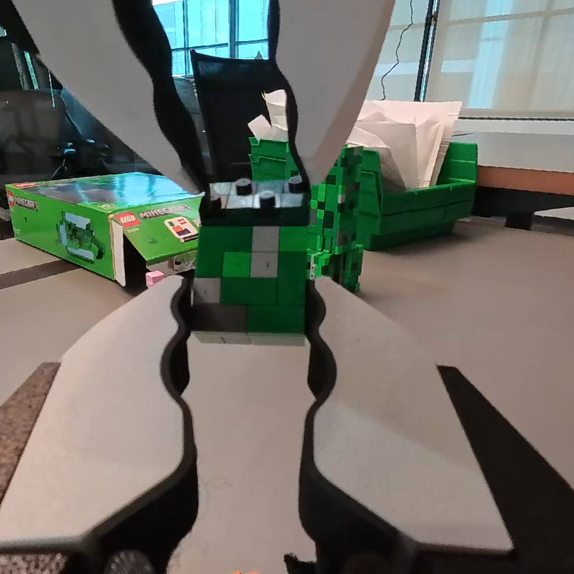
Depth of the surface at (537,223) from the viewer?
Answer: 3.744 metres.
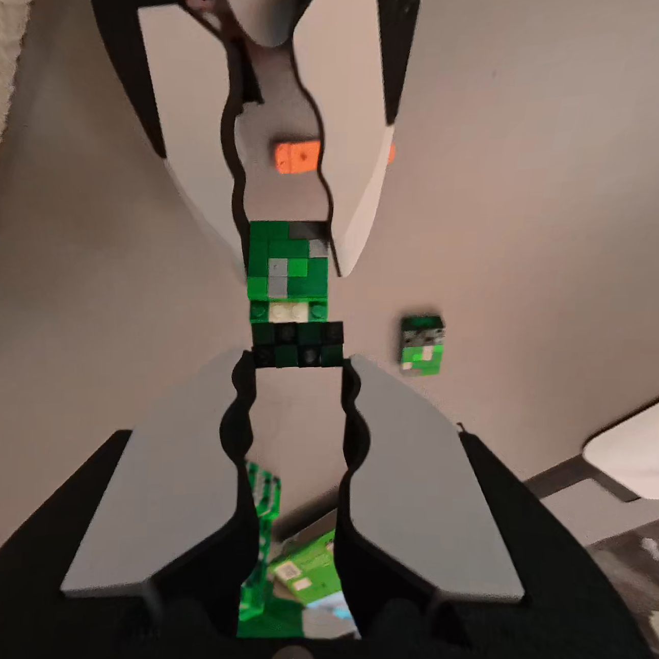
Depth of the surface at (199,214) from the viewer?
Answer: 0.162 metres.
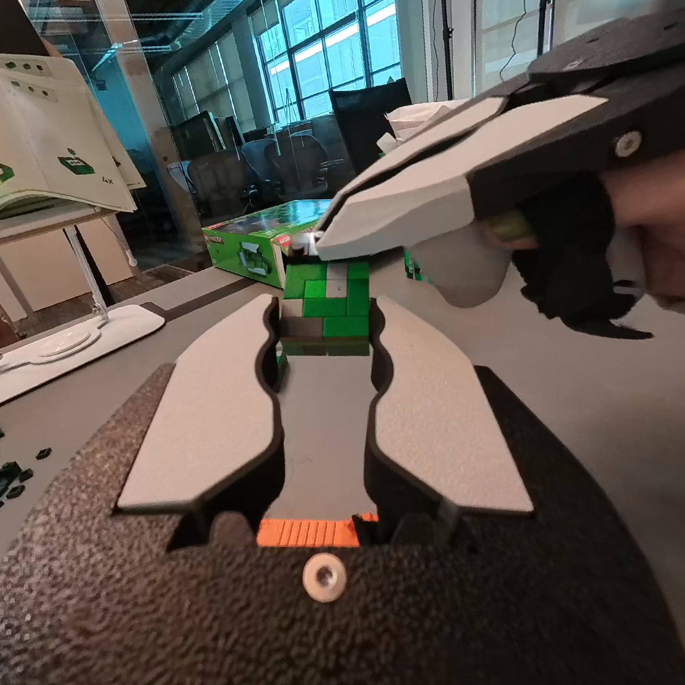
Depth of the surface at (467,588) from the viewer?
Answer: 0.052 metres.
